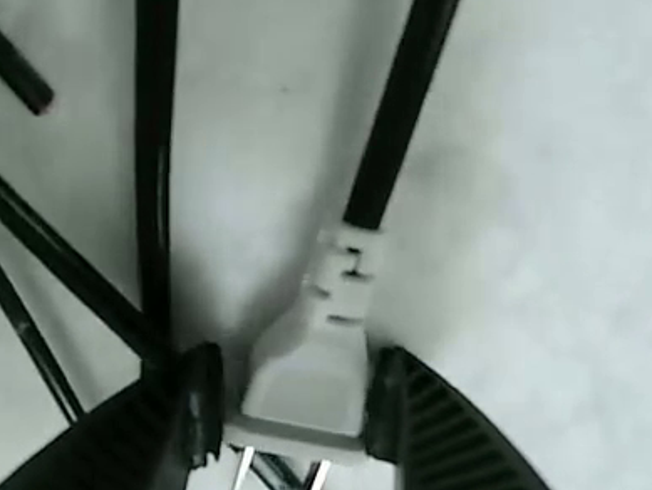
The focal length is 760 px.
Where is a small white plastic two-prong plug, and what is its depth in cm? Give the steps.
Position in the image: (302, 406)
Edges: (250, 362), (367, 371)
Size in the image = √((367 − 250)² + (371 − 362)²) = 117 px
Actual size ≈ 1.8 cm
Distance = focal length × actual size / size in the image = 760 × 1.8 / 117 = 11.7 cm
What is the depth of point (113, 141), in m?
0.107
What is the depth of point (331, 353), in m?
0.114
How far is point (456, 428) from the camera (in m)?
0.104
